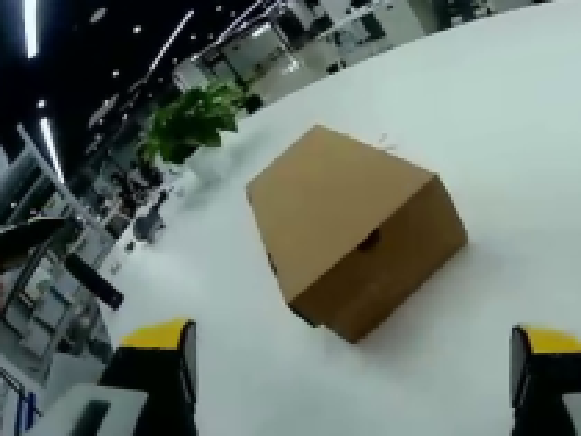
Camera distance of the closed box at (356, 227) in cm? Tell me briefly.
Depth: 24.2 cm.
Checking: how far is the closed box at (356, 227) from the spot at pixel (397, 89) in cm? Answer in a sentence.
The distance is about 51.0 cm.
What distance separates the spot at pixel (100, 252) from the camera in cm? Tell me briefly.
About 253.5 cm from the camera.
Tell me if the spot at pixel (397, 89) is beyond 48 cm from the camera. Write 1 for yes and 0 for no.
1
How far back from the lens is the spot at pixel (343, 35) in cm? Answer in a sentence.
It's about 460.5 cm away.
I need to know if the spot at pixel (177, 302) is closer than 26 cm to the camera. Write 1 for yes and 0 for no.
0
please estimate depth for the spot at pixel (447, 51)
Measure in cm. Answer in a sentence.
The depth is 61.2 cm.
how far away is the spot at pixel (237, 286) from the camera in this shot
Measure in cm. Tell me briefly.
Somewhere near 48.0 cm.
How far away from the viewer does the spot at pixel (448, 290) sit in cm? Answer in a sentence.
The depth is 24.5 cm.
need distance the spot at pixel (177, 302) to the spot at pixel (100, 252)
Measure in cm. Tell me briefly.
Just about 253.4 cm.
